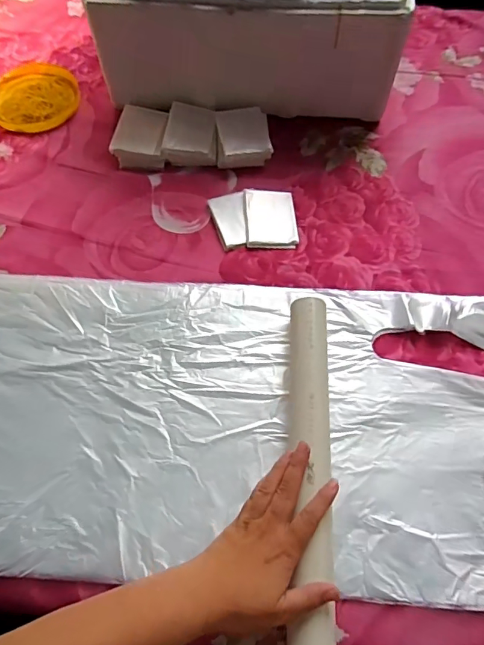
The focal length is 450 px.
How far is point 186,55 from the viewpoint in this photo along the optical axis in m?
0.591

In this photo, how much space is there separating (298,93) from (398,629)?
2.049 feet

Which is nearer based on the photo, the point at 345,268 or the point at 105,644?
the point at 105,644

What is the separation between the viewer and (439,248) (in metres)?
0.557

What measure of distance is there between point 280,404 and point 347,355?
0.303ft

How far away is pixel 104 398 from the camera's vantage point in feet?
1.565

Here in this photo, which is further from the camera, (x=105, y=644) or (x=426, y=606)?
(x=426, y=606)

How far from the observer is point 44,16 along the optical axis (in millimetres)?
779

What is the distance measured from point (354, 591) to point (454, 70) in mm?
731

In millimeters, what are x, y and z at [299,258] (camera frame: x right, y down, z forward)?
(69, -77, 555)

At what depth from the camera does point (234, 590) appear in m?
0.330

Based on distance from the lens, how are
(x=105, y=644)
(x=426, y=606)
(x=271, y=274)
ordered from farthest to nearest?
(x=271, y=274), (x=426, y=606), (x=105, y=644)

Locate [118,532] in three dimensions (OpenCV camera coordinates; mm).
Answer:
(-114, 194, 411)

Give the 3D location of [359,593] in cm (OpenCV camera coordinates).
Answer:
(10.2, 23.6, 38.5)

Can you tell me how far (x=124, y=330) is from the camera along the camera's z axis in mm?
511

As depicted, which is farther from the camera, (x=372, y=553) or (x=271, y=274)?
(x=271, y=274)

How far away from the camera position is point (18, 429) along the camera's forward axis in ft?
1.511

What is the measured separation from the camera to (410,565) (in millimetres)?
392

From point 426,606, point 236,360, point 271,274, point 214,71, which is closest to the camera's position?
point 426,606

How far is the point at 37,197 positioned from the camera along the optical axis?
612mm

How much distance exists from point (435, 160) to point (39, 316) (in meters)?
0.547

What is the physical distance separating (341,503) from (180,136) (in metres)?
0.500

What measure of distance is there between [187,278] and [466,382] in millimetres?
328
